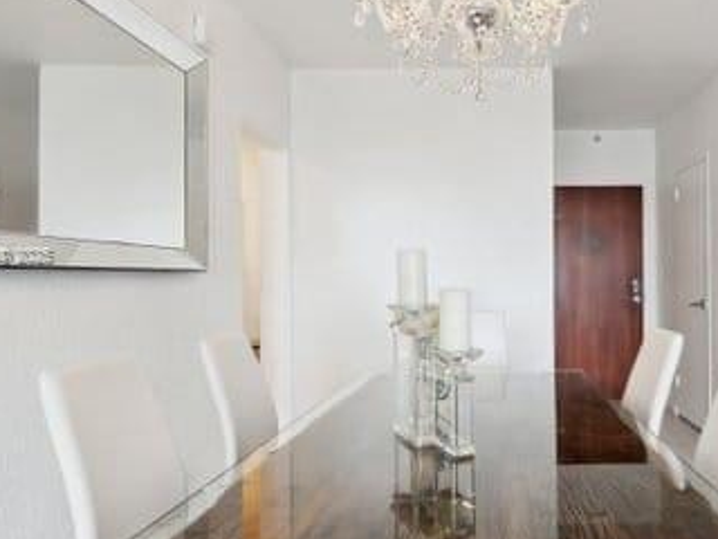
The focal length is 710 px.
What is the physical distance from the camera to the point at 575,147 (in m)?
6.15

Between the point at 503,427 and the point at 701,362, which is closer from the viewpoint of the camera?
the point at 503,427

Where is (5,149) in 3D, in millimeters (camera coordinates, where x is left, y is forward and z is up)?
(820, 1822, 286)

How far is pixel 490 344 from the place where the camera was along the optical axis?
334cm

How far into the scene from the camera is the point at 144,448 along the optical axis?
1.49 meters

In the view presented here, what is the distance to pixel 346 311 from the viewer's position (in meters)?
4.44

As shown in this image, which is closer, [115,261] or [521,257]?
[115,261]

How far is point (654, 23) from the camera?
337 cm

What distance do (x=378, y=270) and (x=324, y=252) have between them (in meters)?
0.35

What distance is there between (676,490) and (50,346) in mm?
1600

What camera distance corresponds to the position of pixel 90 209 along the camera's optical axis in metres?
2.14

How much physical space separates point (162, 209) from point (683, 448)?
145 inches

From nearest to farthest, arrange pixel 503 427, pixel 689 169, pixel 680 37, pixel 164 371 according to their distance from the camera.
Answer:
pixel 503 427, pixel 164 371, pixel 680 37, pixel 689 169

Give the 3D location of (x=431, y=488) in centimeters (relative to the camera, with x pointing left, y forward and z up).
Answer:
(-14, 131, -40)

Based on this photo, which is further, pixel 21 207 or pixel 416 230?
pixel 416 230

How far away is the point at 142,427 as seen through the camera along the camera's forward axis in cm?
150

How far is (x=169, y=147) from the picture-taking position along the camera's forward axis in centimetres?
272

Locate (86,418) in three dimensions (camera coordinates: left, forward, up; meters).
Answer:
(0.46, 1.31, -0.25)

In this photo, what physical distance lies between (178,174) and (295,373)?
2036 mm

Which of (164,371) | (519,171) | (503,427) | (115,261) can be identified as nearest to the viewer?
(503,427)

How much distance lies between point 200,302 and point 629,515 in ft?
7.42

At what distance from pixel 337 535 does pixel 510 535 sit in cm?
26

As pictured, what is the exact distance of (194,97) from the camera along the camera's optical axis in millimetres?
2959
